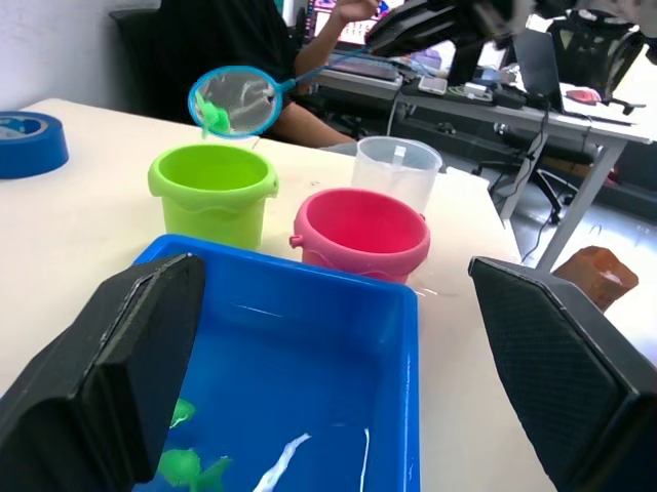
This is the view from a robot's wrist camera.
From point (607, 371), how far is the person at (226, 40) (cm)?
around 93.5 cm

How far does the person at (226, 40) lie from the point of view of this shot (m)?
around 0.837 m

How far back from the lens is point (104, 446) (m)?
around 0.059 m

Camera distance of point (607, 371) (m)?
around 0.058 m

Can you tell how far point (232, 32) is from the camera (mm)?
around 835 mm

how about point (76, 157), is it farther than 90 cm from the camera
no

